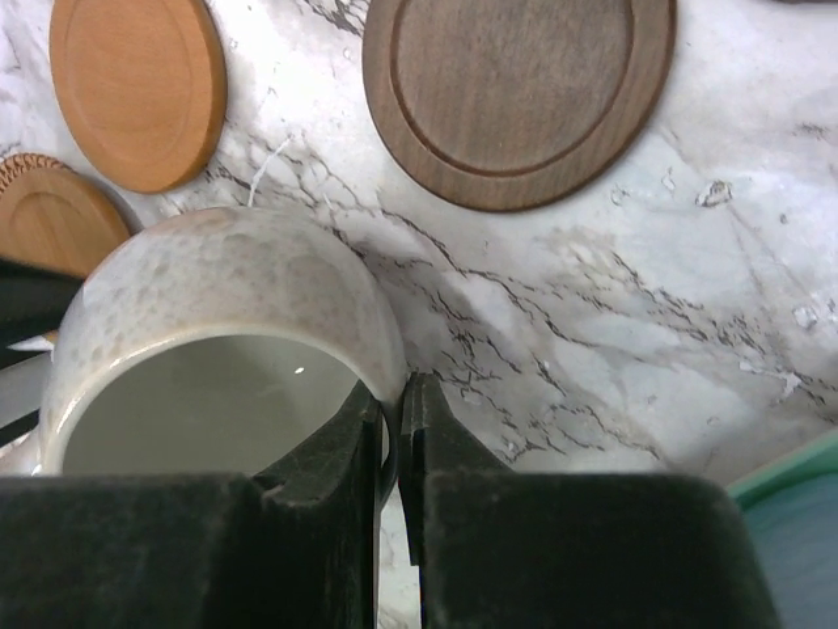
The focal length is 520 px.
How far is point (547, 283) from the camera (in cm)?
16.5
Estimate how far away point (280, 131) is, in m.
0.189
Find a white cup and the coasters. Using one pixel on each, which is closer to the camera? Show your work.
White cup: pixel (210, 300), depth ≈ 11.2 cm
Coasters: pixel (517, 92), depth ≈ 14.7 cm
Comparison: 11.2 < 14.7
Closer to the camera: white cup
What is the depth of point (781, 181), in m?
0.133
